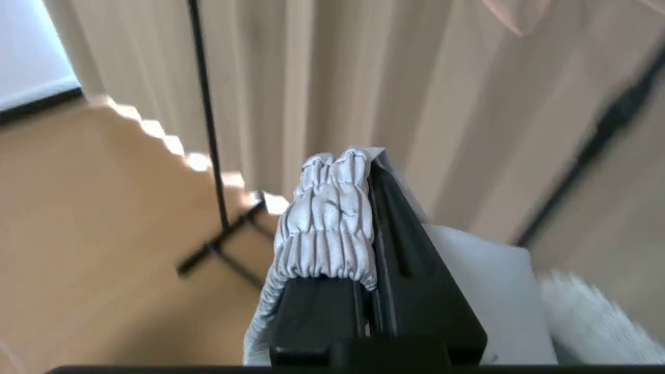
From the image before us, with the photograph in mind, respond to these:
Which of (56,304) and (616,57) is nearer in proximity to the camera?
(616,57)

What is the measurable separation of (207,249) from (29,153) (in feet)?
3.079

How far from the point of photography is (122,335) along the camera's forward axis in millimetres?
893

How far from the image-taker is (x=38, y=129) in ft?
4.717

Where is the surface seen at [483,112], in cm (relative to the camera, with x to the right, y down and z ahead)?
(25.7, -12.6, 56.4)

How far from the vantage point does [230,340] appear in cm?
90.0

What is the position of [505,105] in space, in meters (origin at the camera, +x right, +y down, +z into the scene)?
(0.282, -0.133, 0.539)

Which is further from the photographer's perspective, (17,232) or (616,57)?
(17,232)

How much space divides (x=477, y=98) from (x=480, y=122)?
0.146 feet

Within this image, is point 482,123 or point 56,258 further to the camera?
point 56,258

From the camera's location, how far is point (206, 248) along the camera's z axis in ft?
3.478

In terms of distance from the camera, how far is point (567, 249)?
63.3 cm

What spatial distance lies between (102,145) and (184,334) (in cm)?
93.7

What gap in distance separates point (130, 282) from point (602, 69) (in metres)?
1.199

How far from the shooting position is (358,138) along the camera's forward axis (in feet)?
2.408

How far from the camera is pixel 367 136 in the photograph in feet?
2.368

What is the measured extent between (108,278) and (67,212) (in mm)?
354

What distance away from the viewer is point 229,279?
1.024m

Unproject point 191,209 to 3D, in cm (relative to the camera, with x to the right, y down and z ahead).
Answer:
(-49.8, 7.8, 119.9)

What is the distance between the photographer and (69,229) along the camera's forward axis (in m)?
1.114

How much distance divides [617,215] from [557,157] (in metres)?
0.140
